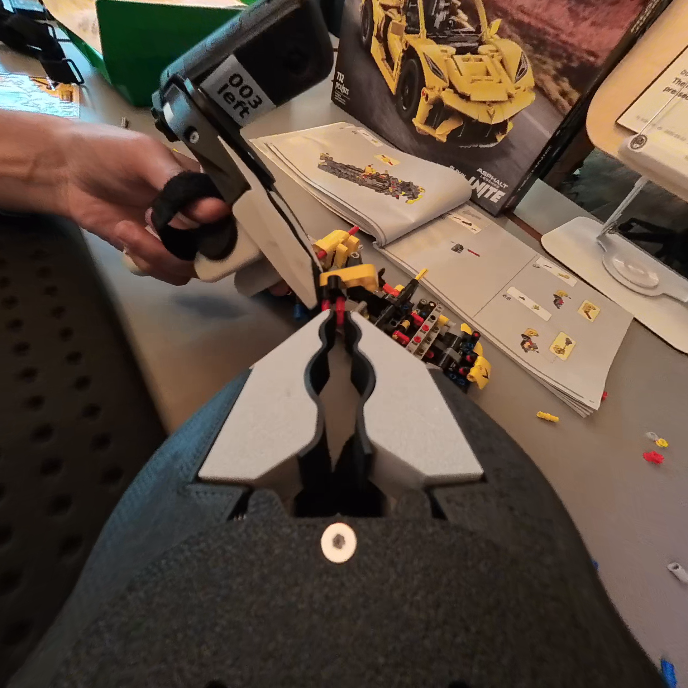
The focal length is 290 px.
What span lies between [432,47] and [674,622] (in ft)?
2.008

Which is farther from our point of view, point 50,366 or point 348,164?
point 348,164

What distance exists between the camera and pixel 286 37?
166 mm

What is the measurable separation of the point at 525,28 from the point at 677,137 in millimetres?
193

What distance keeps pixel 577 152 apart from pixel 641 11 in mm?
2261

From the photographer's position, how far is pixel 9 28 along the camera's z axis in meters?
0.398

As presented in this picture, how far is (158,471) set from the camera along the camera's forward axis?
2.56 inches

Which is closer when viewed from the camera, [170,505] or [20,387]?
[170,505]

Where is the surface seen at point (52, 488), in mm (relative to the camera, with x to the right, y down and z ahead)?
(-153, 76, 151)

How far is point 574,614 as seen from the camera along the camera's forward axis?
4.2 cm

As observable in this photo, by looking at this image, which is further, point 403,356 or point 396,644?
point 403,356

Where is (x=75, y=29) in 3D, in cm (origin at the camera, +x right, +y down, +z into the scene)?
(-34.6, -40.5, 37.2)

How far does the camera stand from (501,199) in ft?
1.331

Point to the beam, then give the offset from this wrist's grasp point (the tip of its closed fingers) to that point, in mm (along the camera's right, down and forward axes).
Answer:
(352,277), offset (5, -20, 0)

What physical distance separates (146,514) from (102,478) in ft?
0.466

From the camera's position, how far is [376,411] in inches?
3.16

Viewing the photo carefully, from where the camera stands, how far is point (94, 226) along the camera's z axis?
0.650 ft

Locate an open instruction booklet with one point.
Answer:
[502, 290]

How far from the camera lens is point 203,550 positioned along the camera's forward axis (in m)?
0.049
